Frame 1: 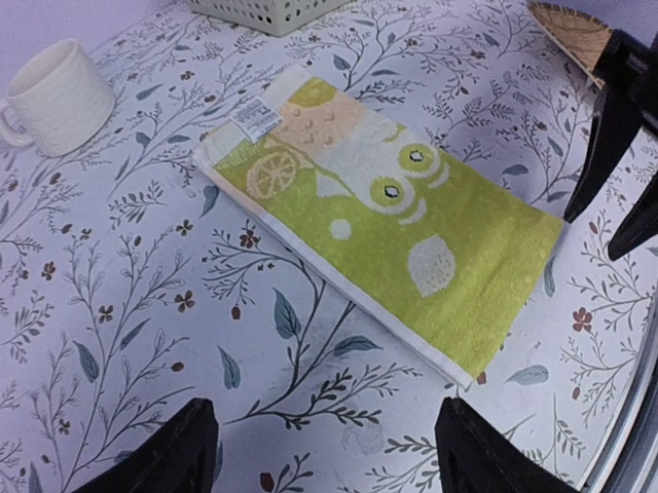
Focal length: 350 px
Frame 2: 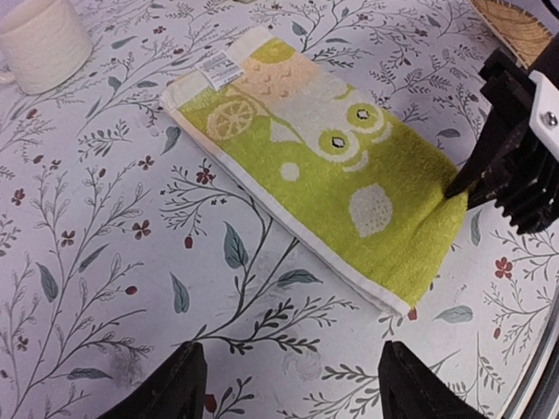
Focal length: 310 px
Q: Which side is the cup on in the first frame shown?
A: Left
